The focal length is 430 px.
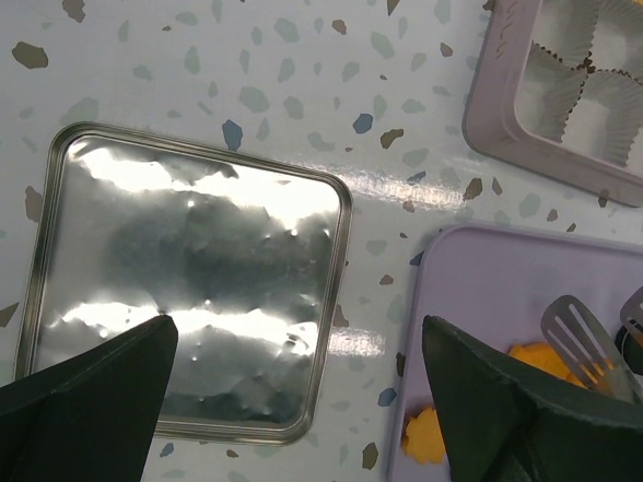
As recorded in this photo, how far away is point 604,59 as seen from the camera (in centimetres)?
32.5

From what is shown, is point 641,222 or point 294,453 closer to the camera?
point 294,453

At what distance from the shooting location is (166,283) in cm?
27.1

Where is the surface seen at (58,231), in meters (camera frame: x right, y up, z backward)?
(-0.160, 0.006, -0.257)

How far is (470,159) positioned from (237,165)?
0.17 meters

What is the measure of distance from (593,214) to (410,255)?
16.0 centimetres

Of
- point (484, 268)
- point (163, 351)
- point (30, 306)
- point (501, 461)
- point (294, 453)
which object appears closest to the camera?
point (501, 461)

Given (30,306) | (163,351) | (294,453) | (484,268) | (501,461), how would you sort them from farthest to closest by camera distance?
(484,268) > (294,453) > (30,306) > (163,351) > (501,461)

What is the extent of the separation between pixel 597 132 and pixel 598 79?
0.143ft

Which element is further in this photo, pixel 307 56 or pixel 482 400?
pixel 307 56

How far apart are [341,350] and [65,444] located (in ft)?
0.76

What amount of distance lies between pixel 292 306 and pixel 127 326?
0.348 ft

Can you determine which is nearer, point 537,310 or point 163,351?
point 163,351

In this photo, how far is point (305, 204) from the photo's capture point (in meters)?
0.29

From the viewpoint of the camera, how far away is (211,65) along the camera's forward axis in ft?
0.89

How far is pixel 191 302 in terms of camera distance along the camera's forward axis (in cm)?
27.5

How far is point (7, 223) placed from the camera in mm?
251

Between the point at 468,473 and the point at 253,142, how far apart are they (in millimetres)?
229

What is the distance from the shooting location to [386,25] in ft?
0.97

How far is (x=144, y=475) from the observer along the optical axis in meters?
0.27

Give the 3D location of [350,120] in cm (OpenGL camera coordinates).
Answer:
(2.0, 8.2, -29.3)

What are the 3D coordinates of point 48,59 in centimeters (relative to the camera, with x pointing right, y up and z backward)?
(-16.2, 10.7, -25.2)

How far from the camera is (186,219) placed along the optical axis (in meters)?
0.27
